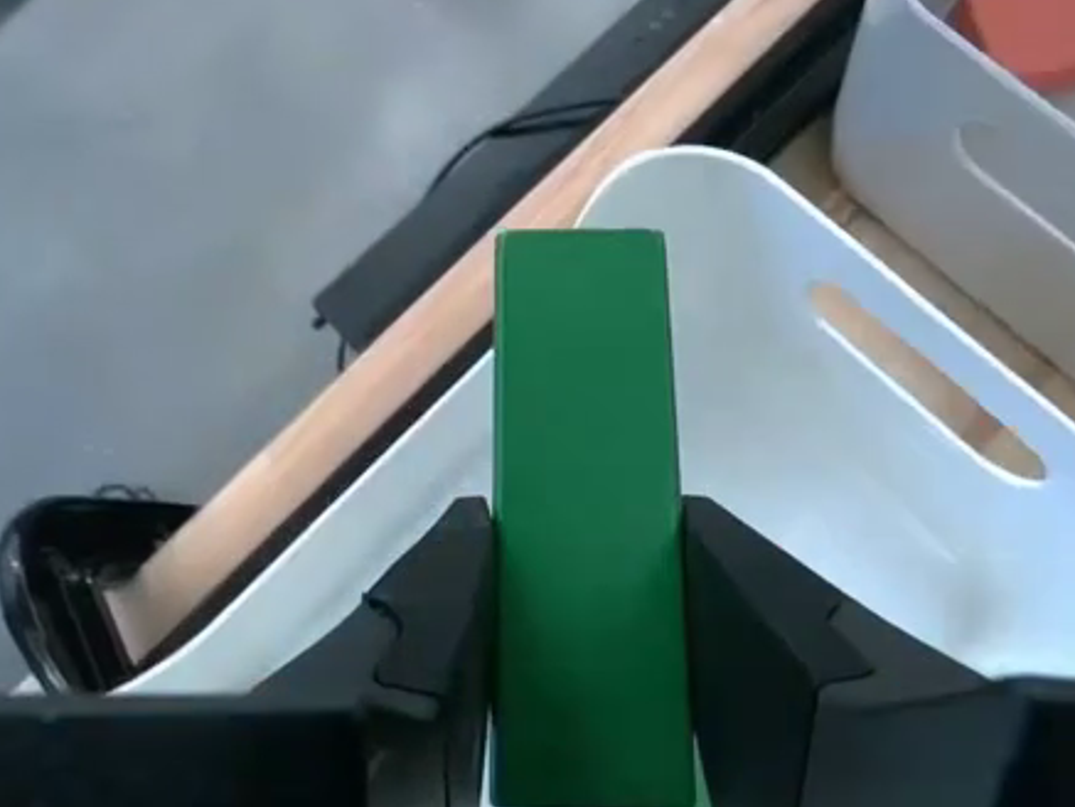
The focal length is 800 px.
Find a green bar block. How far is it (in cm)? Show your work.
Position in the image: (591, 633)
Edges: (495, 520), (680, 520)
Size in pixels = 680 - 495 = 185 px
Actual size ≈ 2.3 cm
Distance = focal length · actual size / size in pixels = 800 · 2.3 / 185 = 9.9 cm
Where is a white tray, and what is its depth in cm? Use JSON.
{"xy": [1051, 572], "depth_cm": 16.8}
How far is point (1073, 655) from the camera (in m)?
0.165
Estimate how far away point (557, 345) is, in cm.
10.5
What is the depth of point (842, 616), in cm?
7.4
